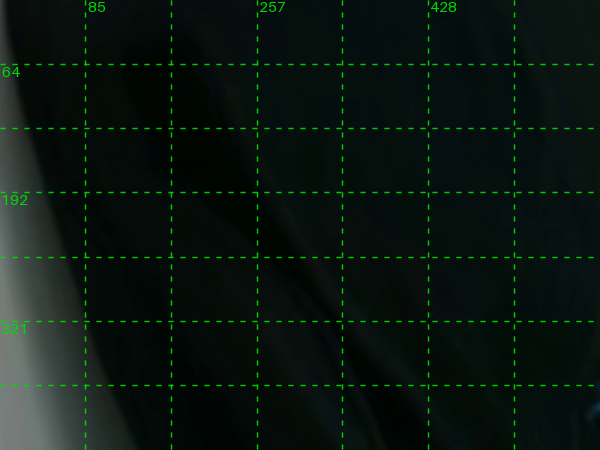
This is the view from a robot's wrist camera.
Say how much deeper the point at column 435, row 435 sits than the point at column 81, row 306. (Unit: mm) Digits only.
69
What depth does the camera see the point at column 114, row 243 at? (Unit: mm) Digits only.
203
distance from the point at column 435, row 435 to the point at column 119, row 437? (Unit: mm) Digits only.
101
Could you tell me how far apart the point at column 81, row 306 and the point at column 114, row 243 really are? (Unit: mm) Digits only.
14
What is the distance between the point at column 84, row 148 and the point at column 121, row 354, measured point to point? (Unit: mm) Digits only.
41
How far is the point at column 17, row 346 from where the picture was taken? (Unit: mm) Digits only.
183
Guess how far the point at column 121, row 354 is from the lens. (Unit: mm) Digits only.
202
